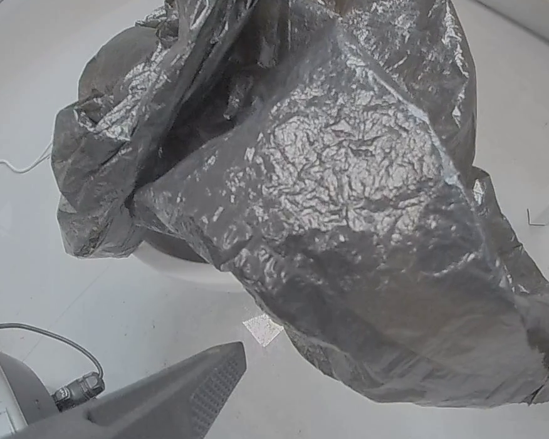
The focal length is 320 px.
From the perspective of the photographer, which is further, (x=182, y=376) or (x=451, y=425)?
(x=451, y=425)

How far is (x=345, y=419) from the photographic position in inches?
13.38

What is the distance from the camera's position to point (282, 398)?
37.1cm

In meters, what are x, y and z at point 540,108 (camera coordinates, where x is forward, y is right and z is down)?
(0.389, 0.424, -0.181)

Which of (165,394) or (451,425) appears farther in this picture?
(451,425)

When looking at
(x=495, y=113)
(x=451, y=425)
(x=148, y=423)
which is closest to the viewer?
(x=148, y=423)

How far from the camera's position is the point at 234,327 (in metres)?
0.421

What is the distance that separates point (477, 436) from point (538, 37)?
71.2 centimetres

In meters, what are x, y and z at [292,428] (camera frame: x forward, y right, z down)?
(0.355, 0.006, 0.243)

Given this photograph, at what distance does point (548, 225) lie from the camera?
33.0cm

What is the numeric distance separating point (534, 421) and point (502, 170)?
0.340 meters

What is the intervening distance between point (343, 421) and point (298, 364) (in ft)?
0.275

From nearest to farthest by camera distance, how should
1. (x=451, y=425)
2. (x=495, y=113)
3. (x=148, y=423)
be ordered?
(x=148, y=423)
(x=451, y=425)
(x=495, y=113)

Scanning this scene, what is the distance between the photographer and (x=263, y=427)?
0.365 meters

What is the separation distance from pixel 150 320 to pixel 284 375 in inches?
8.01

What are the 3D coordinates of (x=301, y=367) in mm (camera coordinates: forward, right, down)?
(376, 24, 175)

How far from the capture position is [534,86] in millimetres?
407

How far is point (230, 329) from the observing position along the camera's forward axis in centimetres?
42.2

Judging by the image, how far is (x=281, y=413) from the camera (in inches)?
14.37

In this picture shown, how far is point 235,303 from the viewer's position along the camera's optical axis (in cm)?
43.1

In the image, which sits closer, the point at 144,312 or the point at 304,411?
the point at 304,411

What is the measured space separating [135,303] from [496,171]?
556 millimetres

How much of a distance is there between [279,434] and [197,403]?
0.344 m
